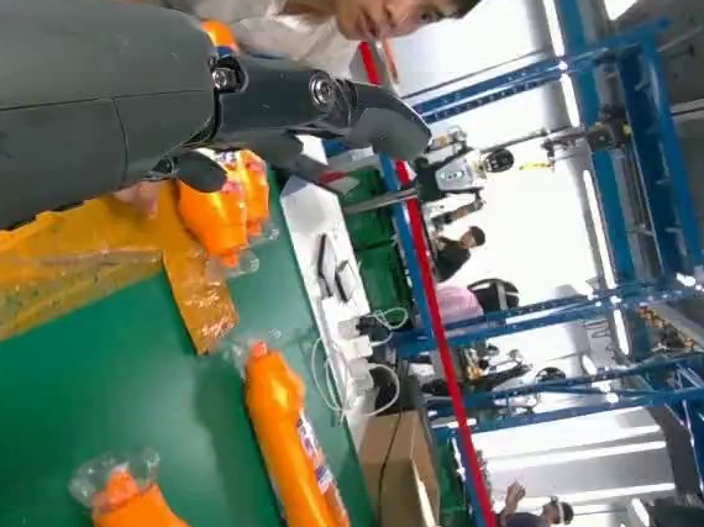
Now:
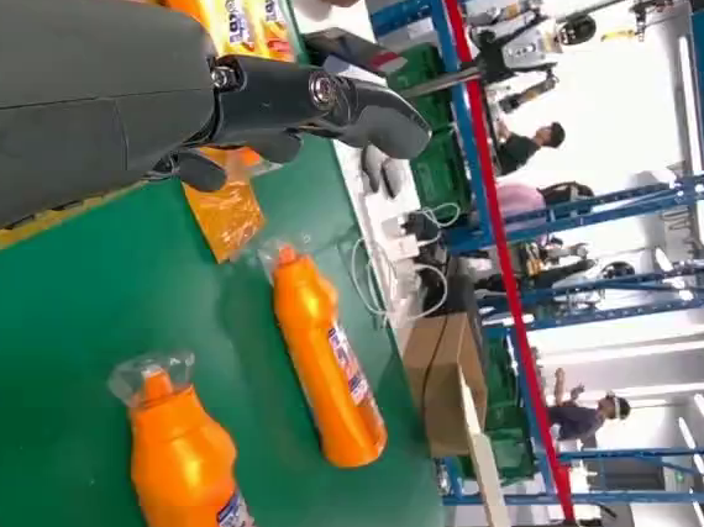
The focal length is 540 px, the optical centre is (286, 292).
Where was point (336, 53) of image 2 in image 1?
[296, 172]
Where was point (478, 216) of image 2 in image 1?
[421, 322]
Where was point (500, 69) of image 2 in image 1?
[434, 190]
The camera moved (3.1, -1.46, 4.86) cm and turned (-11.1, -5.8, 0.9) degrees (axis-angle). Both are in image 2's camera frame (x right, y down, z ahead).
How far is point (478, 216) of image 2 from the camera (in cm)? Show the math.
Same point in image 1: (421, 322)
Lens distortion: small
Corrected for the turn = (421, 322) rotated by (11.1, 5.8, -0.9) degrees = (482, 213)
Shift in x = 482 - 478 = 4 px, too small to triangulate
Estimated depth: about 227.9 cm
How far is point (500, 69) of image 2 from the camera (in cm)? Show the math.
Same point in image 1: (434, 190)
Lens distortion: small
Corrected for the turn = (434, 190) rotated by (11.1, 5.8, -0.9) degrees = (503, 67)
Shift in x = 503 - 500 = 3 px, too small to triangulate
Estimated depth: about 295.4 cm
